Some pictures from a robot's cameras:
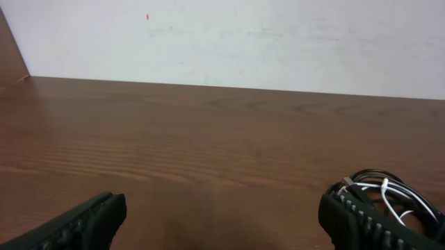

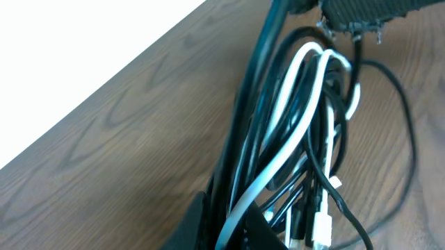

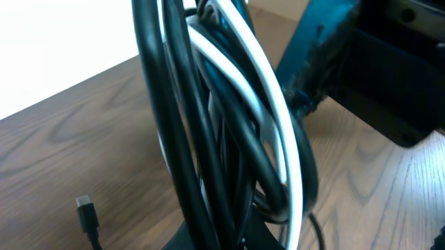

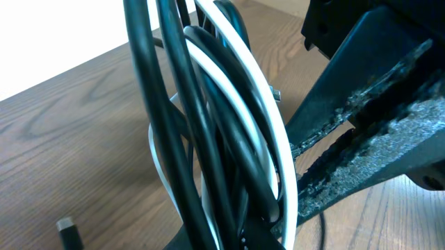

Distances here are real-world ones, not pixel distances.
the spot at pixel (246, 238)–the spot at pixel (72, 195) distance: 32.7 cm
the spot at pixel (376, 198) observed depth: 35.7 cm
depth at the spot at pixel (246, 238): 6.0 cm
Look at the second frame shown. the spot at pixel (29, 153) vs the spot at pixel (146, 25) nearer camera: the spot at pixel (29, 153)
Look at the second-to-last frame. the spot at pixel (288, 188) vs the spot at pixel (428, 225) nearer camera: the spot at pixel (288, 188)
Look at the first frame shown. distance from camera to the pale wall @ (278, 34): 53.7 cm
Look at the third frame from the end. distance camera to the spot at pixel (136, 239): 28.2 cm
